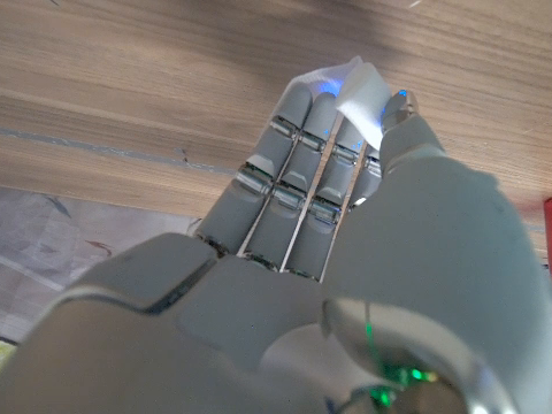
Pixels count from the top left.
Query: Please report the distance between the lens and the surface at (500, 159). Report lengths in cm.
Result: 22.4
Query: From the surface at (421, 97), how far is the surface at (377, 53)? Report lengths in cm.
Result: 5.2
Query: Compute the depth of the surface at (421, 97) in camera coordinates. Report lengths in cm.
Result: 18.1
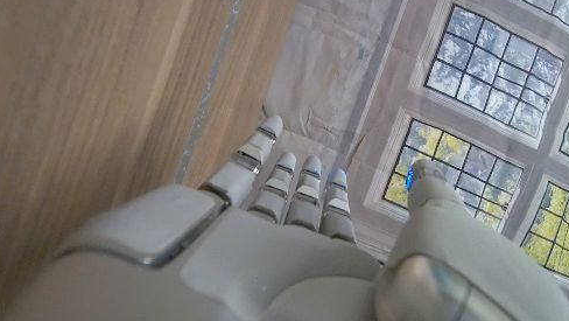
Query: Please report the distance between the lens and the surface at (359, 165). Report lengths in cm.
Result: 51.3
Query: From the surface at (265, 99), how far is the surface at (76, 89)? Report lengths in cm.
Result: 40.5
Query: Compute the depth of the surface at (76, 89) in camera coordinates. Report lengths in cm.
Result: 14.4
